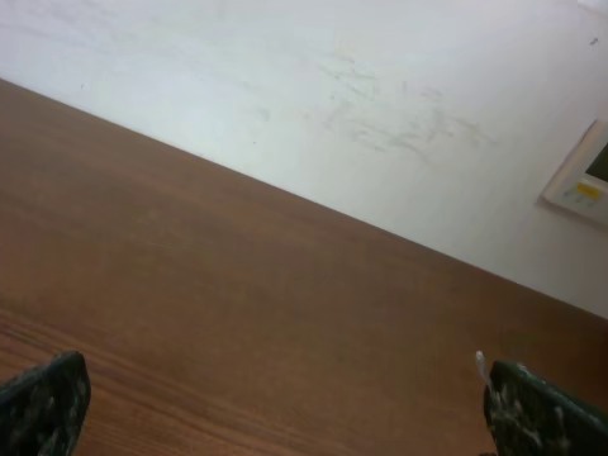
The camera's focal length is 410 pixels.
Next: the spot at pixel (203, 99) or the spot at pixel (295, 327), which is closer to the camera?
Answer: The spot at pixel (295, 327)
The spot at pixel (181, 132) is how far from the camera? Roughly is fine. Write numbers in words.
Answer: Twenty-four inches
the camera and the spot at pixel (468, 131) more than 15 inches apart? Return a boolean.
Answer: True
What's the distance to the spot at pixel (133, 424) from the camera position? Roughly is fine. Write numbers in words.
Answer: Ten inches
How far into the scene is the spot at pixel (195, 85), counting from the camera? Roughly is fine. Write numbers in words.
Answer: Twenty-three inches
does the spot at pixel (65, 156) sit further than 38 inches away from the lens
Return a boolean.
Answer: False
